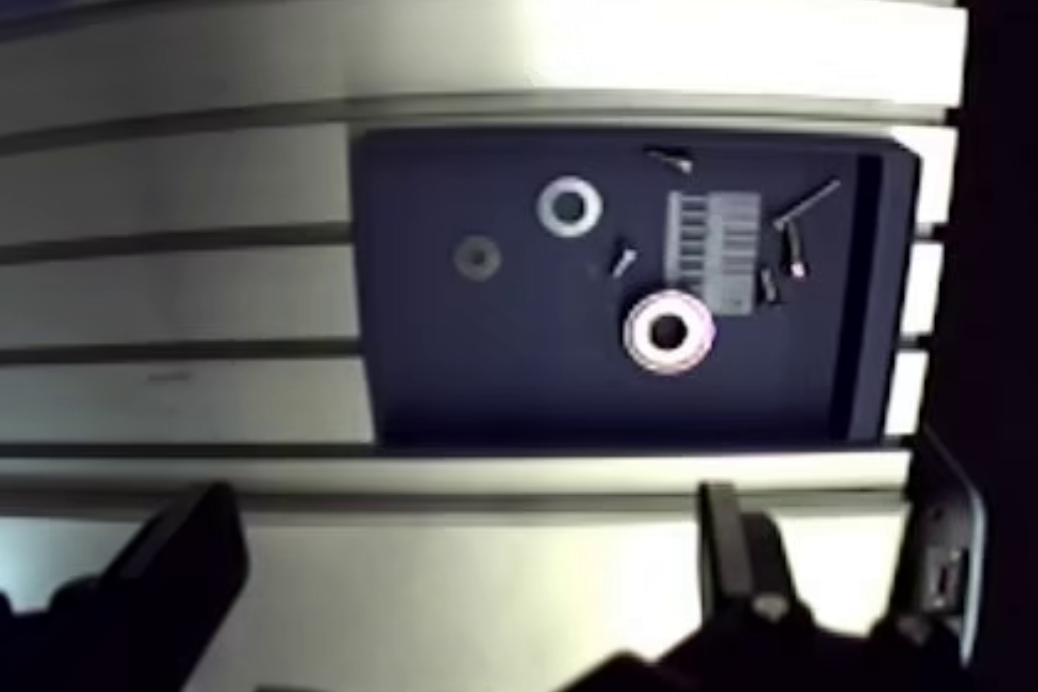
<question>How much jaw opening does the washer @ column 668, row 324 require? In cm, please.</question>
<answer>Close to 3.5 centimeters.</answer>
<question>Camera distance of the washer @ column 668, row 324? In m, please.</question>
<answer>I'd estimate 0.381 meters.</answer>
